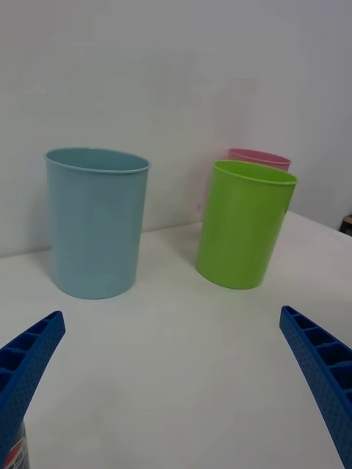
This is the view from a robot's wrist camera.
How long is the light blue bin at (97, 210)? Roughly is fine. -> 26 centimeters.
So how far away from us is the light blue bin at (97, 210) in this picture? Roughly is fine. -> 41 centimeters.
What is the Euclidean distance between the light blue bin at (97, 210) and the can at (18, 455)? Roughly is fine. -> 28 centimeters.
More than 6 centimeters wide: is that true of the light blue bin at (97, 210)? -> Yes.
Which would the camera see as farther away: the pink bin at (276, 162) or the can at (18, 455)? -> The pink bin.
